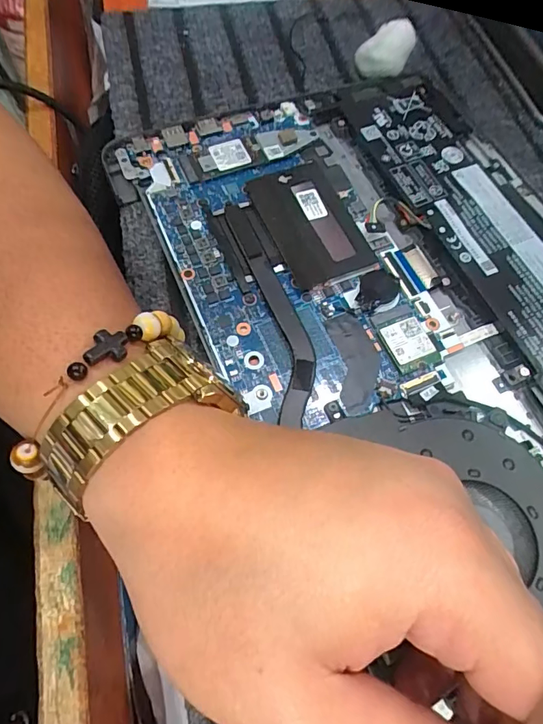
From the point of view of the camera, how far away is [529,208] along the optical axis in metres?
0.265

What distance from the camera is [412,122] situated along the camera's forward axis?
288 mm

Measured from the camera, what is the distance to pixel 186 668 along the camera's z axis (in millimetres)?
112

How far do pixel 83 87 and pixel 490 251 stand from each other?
0.449 metres

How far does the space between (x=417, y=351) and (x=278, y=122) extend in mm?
175

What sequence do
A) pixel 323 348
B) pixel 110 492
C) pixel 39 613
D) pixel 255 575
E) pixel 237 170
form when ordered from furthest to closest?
pixel 237 170
pixel 323 348
pixel 39 613
pixel 110 492
pixel 255 575

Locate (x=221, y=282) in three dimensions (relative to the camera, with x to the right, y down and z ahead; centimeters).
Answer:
(-2.6, -4.1, 23.5)

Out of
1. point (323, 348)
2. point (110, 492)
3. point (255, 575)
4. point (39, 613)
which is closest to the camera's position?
point (255, 575)

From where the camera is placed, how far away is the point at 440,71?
325 mm

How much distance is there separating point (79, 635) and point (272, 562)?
0.120 metres

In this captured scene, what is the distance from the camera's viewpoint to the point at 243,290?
0.235 m

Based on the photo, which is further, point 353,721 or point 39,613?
point 39,613

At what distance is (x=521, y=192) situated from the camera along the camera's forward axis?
273mm

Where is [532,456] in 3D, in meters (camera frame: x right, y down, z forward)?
(0.117, 0.042, 0.203)

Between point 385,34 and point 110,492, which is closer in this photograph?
point 110,492

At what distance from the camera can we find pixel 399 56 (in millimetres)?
297

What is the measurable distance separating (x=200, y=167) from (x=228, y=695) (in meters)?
0.252

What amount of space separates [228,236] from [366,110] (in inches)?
5.26

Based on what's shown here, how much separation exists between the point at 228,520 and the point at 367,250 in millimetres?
179

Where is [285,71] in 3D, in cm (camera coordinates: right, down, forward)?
(1.0, -20.4, 32.0)

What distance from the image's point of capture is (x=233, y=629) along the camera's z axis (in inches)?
4.14

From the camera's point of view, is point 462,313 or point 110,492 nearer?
point 110,492

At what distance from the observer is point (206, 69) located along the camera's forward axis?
311 millimetres
